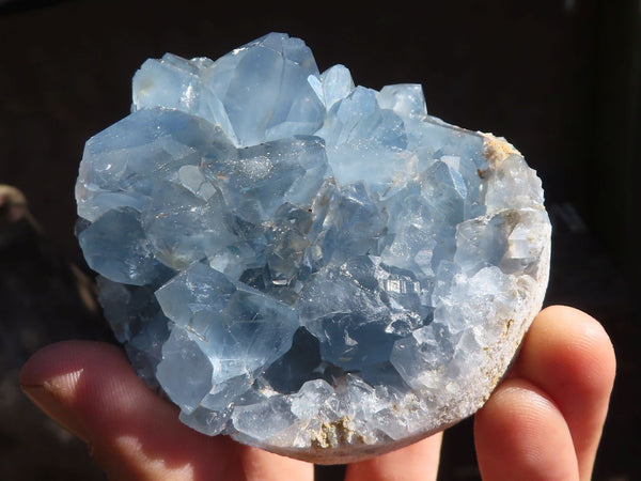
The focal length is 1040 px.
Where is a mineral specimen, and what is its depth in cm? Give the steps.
Location: (310, 251)
Edges: (82, 158), (521, 335)
Size in the image = sqrt((521 - 82)**2 + (335 - 158)**2) = 473 px
Real size ~ 8.3 cm
Distance from the camera = focal length * real size / size in the image = 1040 * 8.3 / 473 = 18.2 cm
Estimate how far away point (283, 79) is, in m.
0.186
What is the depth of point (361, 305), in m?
0.176
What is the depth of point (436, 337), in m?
0.178
